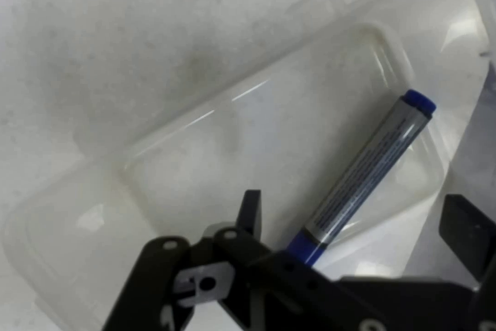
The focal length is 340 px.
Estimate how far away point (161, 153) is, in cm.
17.9
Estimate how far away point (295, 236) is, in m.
0.197
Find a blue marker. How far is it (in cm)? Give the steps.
Location: (401, 125)
Edge pixels: (348, 167), (375, 188)
Apparent size = √((375 - 348)² + (188 - 167)²) = 34 px
Actual size ≈ 1.7 cm
Distance = focal length · actual size / apparent size = 340 · 1.7 / 34 = 17.0 cm
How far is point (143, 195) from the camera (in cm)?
18.5
